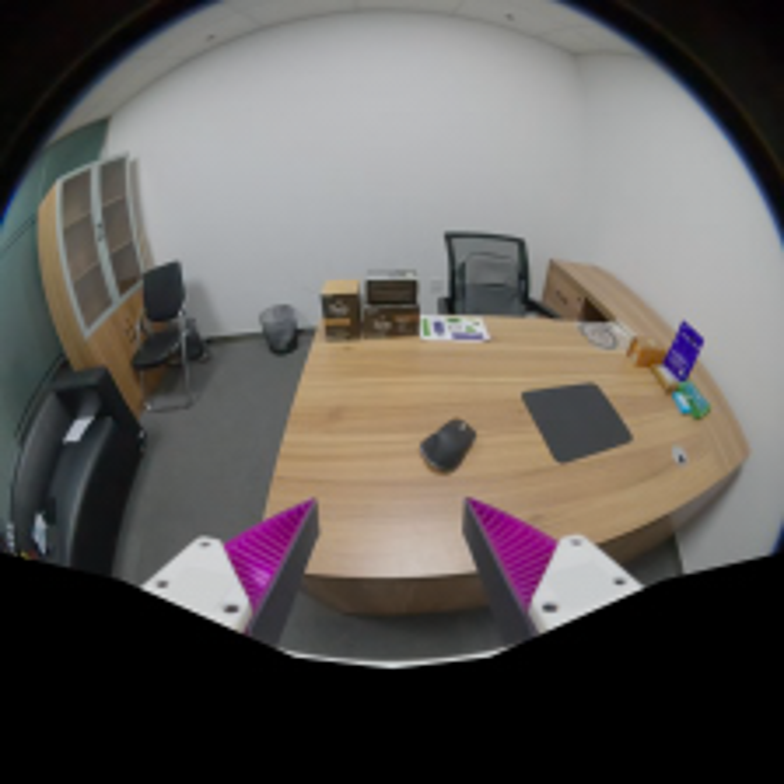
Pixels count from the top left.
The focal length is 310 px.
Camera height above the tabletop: 462 mm.
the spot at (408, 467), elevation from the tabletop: 0 mm.
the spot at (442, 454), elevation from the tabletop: 33 mm.
